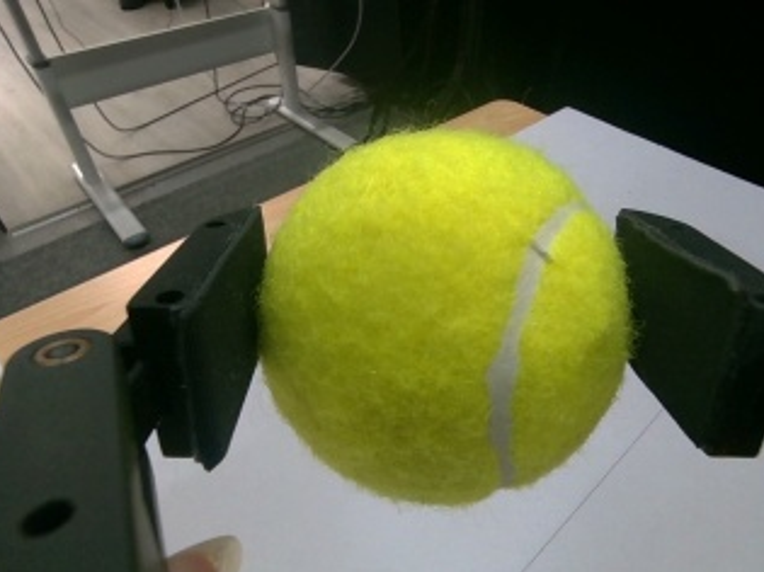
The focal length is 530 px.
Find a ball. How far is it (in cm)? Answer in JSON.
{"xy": [442, 316], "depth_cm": 8.2}
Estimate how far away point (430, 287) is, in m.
0.082
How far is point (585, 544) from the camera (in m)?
0.278
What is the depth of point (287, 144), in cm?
192.5
